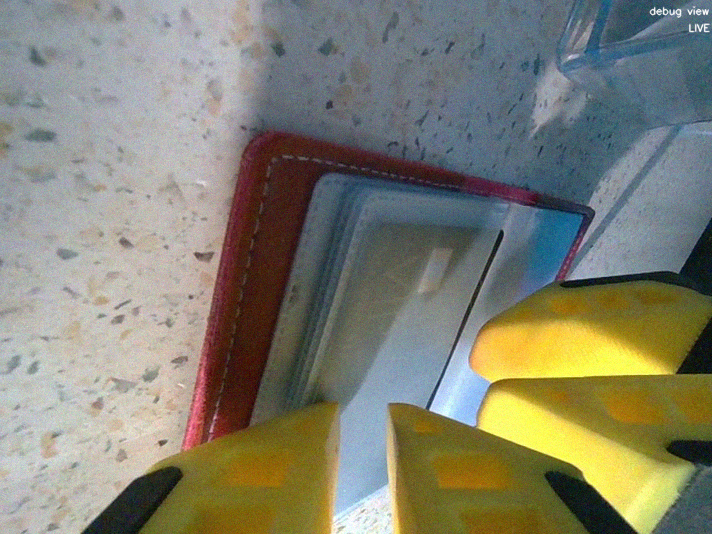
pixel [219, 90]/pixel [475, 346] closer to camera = pixel [219, 90]
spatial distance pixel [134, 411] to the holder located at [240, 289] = 29 mm
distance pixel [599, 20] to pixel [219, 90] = 102 mm
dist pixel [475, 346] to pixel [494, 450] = 61 mm
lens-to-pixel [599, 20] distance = 109 mm
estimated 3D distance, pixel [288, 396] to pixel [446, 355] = 59 mm
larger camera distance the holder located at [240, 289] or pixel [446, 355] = pixel [446, 355]
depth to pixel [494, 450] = 69 mm
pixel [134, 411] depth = 72 mm
